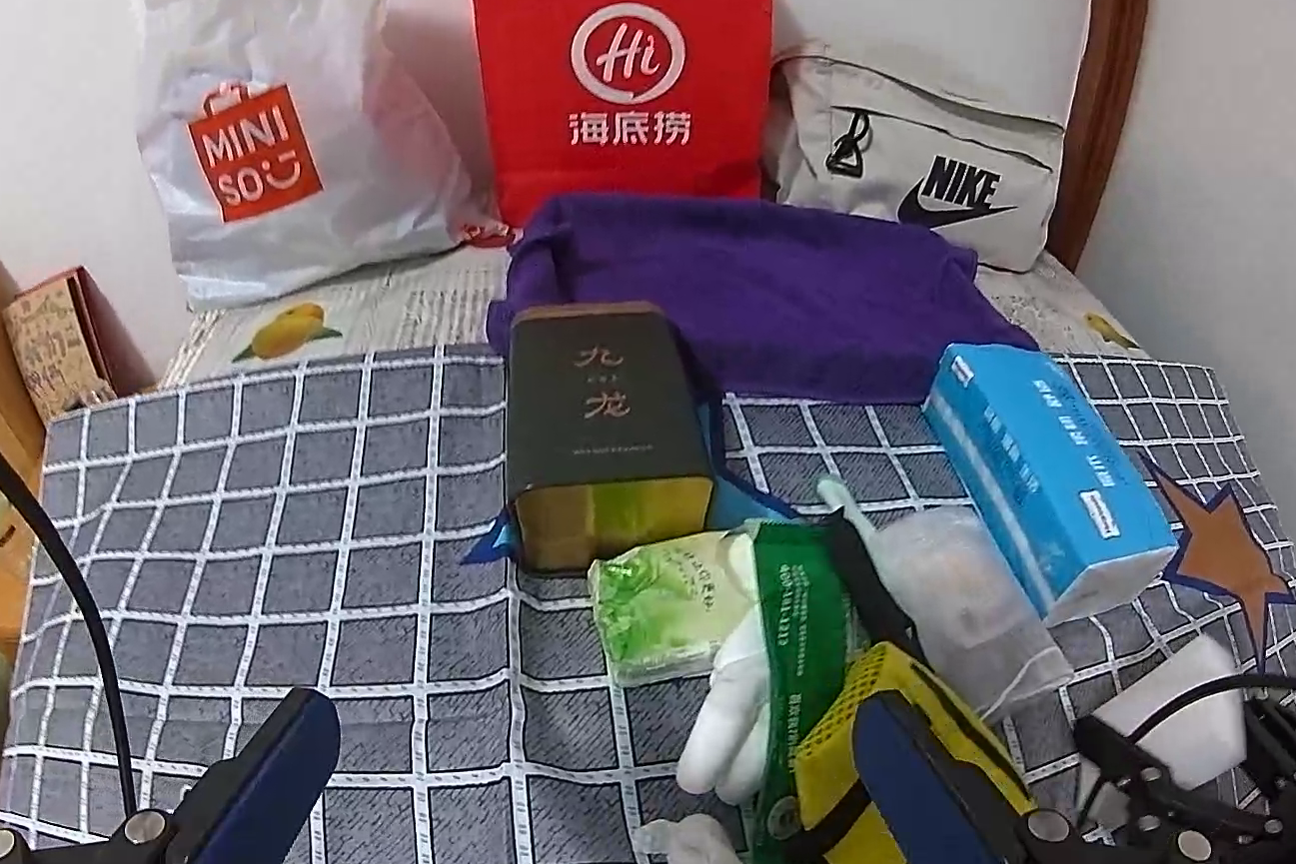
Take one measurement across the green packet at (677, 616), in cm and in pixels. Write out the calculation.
True size ≈ 5.3 cm
Edges: (662, 543), (689, 675)
Size in pixels = √((689 − 662)² + (675 − 543)²) = 135 px
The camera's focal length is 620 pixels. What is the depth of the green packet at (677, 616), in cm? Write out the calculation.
Distance = focal length × true size ÷ size in pixels = 620 × 5.3 ÷ 135 = 24.3 cm
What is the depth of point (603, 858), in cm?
18.9
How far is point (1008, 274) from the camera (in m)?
0.485
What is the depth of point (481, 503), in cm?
29.2
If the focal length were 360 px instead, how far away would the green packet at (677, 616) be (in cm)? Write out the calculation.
Distance = focal length × true size ÷ size in pixels = 360 × 5.3 ÷ 135 = 14.1 cm
